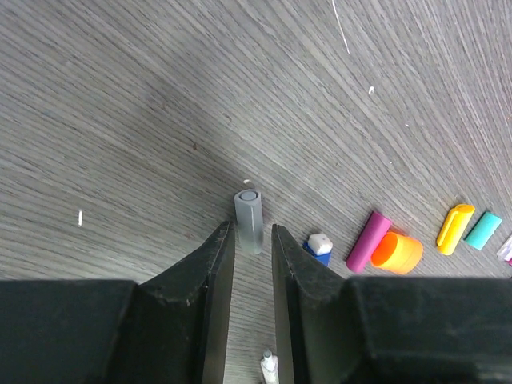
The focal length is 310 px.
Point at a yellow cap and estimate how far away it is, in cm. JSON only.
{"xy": [459, 215], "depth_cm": 22.5}
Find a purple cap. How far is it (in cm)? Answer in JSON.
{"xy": [378, 226], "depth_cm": 18.8}
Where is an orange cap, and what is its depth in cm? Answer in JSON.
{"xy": [398, 252], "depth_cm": 20.1}
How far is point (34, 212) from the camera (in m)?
0.113
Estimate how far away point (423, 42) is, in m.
0.147
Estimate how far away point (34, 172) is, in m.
0.106
